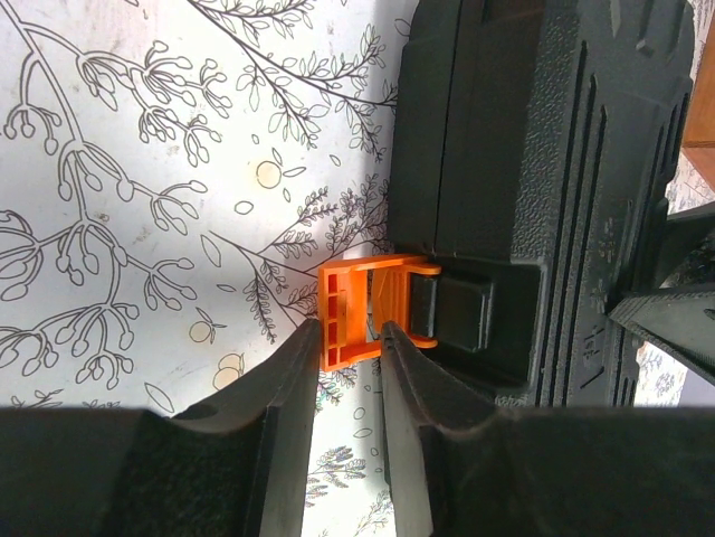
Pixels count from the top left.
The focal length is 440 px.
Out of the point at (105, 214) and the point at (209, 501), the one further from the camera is the point at (105, 214).
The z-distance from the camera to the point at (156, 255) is 12.2 centimeters.
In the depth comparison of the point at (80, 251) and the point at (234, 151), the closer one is the point at (80, 251).
